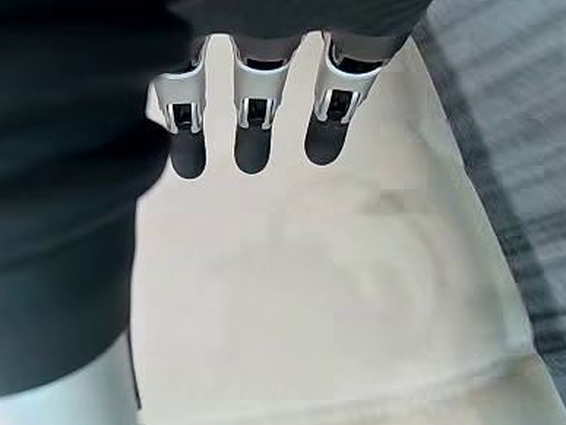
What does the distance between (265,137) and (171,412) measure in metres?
0.23

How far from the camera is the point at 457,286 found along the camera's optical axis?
0.30 metres

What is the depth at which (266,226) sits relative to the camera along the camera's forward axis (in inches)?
11.61

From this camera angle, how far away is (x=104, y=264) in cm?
6.1

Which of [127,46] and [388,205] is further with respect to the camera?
[388,205]

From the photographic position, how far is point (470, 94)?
24.06 inches

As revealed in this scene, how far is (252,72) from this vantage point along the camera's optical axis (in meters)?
0.14

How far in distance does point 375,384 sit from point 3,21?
259 mm

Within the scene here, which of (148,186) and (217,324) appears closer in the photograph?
(148,186)

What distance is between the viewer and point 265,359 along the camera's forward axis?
275 millimetres

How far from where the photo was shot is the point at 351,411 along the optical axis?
0.844 feet

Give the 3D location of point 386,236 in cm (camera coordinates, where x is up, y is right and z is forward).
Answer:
(-1.5, 6.3, 28.5)

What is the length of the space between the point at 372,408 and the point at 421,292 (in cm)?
7.3

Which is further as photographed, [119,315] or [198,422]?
[198,422]

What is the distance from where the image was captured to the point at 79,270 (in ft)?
0.19

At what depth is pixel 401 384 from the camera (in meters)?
0.26

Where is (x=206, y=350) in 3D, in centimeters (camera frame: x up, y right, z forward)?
(-9.3, -5.1, 29.4)

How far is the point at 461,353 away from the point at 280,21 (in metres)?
0.25

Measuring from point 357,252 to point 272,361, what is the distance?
0.275 feet

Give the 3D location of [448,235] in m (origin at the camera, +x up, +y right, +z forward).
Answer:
(-0.016, 0.113, 0.323)

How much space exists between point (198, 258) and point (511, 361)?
0.721 ft
